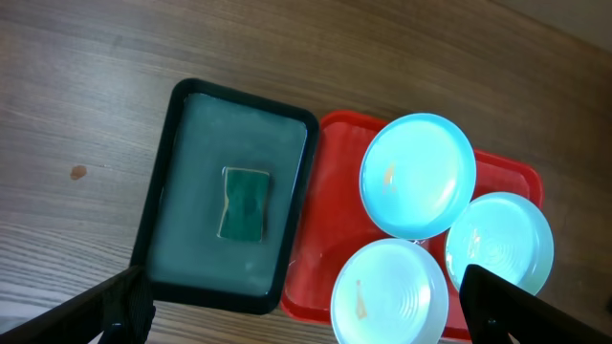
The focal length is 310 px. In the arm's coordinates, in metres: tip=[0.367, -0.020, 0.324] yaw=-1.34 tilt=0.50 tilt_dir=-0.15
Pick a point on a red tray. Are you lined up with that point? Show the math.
Red tray: at (338, 229)
Where the gripper would land: (256, 200)
Offset right in the picture ≈ 0.119 m
Offset up in the picture ≈ -0.045 m
Picture right, in the arm's axes = (cos(yaw), sin(yaw)) = (cos(-1.34), sin(-1.34)) = (0.229, -0.973)
Picture up, in the arm's axes = (-sin(yaw), cos(yaw)) = (0.973, 0.229)
Move = offset right × picture right + offset up × picture up = 0.119 × (0.229, -0.973) + (-0.045) × (0.973, 0.229) = (-0.017, -0.126) m
Target = tip + move = (0.367, -0.020) + (-0.017, -0.126) = (0.350, -0.146) m
Length of the move = √((-0.017)² + (-0.126)²) = 0.127 m
Lined up (within 0.02 m)? 0.127 ≥ 0.02, so no
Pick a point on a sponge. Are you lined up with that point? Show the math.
Sponge: at (247, 182)
Where the gripper would land: (256, 200)
Offset right in the picture ≈ -0.013 m
Offset up in the picture ≈ 0.024 m
Picture right, in the arm's axes = (cos(yaw), sin(yaw)) = (cos(-1.34), sin(-1.34)) = (0.229, -0.973)
Picture up, in the arm's axes = (-sin(yaw), cos(yaw)) = (0.973, 0.229)
Move = offset right × picture right + offset up × picture up = -0.013 × (0.229, -0.973) + 0.024 × (0.973, 0.229) = (0.020, 0.018) m
Target = tip + move = (0.367, -0.020) + (0.020, 0.018) = (0.387, -0.002) m
Length of the move = √(0.020² + 0.018²) = 0.027 m
Lined up (within 0.02 m)? 0.027 ≥ 0.02, so no
